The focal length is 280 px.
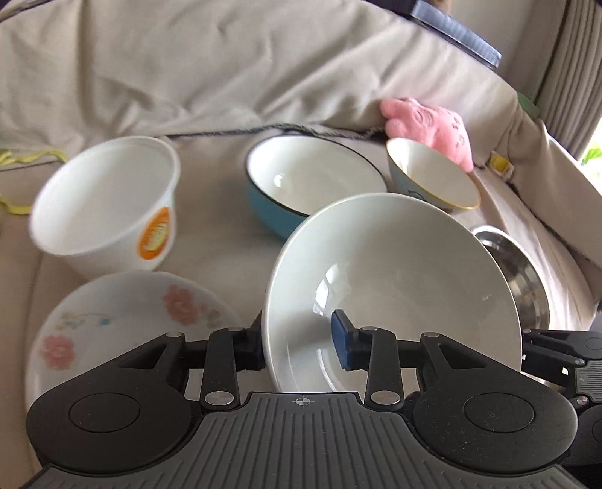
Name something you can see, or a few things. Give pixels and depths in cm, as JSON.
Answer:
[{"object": "floral plate", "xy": [113, 320], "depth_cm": 18.5}, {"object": "orange label", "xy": [154, 234], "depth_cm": 19.8}, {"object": "large white bowl", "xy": [395, 271], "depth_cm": 16.5}, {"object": "pink plush toy", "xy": [429, 124], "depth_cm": 48.1}, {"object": "small gold-rimmed bowl", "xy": [433, 173], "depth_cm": 39.2}, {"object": "blue bowl", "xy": [312, 181], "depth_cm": 31.1}]

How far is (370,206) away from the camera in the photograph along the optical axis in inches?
5.82

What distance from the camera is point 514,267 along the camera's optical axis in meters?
0.31

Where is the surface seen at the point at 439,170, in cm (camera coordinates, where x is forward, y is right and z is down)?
(39.0, 21.4, -12.3)

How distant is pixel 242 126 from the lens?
422 millimetres

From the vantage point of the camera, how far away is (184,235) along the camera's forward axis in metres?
0.27

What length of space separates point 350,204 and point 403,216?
3.7cm

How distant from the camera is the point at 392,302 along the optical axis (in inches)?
6.48

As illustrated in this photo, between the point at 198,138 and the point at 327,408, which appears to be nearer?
the point at 327,408

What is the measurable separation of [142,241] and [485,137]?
34.37 inches

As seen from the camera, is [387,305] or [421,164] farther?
[421,164]

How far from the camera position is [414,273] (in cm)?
16.6

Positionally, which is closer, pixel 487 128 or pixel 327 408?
pixel 327 408

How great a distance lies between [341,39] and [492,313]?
1.558ft

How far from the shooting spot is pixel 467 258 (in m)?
0.15

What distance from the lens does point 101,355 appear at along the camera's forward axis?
6.75 inches

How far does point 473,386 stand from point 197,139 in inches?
17.45

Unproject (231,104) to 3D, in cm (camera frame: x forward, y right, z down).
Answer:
(41.7, -11.9, -24.3)
